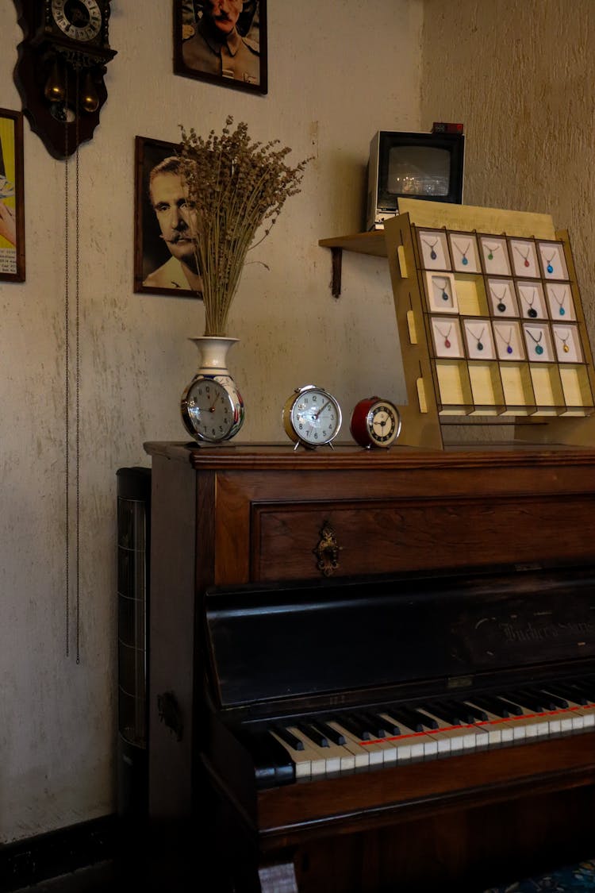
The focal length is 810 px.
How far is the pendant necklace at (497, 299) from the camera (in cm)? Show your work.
Opposite edges: (497, 282), (501, 315)
Actual span ≈ 9.4 cm
Apparent span = √((501 − 497)² + (315 − 282)²) = 33 px
Distance = focal length × actual span ÷ apparent span = 810 × 9.4 ÷ 33 = 230.7 cm
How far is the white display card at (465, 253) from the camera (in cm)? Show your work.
Opposite edges: (461, 233), (468, 272)
Actual span ≈ 11.4 cm
Apparent span = √((468 − 461)² + (272 − 233)²) = 40 px
Distance = focal length × actual span ÷ apparent span = 810 × 11.4 ÷ 40 = 230.8 cm
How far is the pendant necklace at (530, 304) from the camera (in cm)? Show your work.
Opposite edges: (528, 285), (530, 318)
Actual span ≈ 9.7 cm
Apparent span = √((530 − 528)² + (318 − 285)²) = 33 px
Distance = focal length × actual span ÷ apparent span = 810 × 9.7 ÷ 33 = 238.1 cm
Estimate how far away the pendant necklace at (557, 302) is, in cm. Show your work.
Opposite edges: (557, 285), (559, 318)
Actual span ≈ 9.8 cm
Apparent span = √((559 − 557)² + (318 − 285)²) = 33 px
Distance = focal length × actual span ÷ apparent span = 810 × 9.8 ÷ 33 = 240.5 cm
